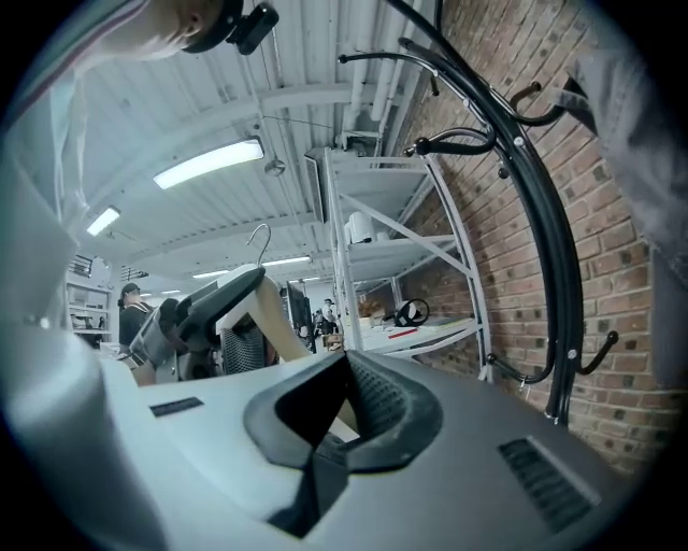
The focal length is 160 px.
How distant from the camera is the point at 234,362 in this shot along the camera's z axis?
146mm

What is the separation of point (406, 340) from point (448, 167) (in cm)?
93.7

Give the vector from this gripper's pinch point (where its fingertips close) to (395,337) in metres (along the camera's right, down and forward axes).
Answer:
(0.225, 0.233, 0.575)

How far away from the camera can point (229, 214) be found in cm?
225.4

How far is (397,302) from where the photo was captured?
1590mm

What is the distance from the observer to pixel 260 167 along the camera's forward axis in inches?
62.59

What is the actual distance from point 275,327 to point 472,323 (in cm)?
83.2

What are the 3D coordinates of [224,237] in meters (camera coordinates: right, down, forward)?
(-2.226, -0.655, 2.528)

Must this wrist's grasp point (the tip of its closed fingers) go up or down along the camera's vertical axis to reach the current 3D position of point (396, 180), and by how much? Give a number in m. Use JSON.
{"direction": "up", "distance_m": 0.601}

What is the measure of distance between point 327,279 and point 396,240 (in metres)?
3.562

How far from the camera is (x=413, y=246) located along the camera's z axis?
749 mm

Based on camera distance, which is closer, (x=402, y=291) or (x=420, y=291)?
(x=420, y=291)

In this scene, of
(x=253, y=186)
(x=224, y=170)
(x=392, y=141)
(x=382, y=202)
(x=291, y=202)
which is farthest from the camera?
(x=291, y=202)

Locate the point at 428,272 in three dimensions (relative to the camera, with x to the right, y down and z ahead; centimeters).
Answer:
(61.6, -0.3, 114.3)

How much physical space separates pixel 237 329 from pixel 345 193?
956mm

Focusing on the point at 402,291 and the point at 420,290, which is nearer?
the point at 420,290

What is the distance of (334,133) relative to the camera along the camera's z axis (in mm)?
1382

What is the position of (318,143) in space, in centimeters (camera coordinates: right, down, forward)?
(-29.5, -139.3, 146.8)

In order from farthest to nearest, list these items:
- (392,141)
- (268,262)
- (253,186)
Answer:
(268,262) → (253,186) → (392,141)

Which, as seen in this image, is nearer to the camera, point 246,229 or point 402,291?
point 402,291

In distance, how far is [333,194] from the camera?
26.25 inches

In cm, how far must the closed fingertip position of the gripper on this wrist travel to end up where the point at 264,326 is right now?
9.2

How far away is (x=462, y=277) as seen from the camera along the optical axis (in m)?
0.802

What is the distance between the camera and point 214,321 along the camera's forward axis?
13.0 cm

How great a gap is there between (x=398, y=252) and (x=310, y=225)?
2577mm

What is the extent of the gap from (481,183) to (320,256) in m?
3.775

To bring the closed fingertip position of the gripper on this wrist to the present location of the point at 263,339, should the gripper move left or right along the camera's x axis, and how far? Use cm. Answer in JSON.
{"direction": "left", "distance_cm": 8.4}
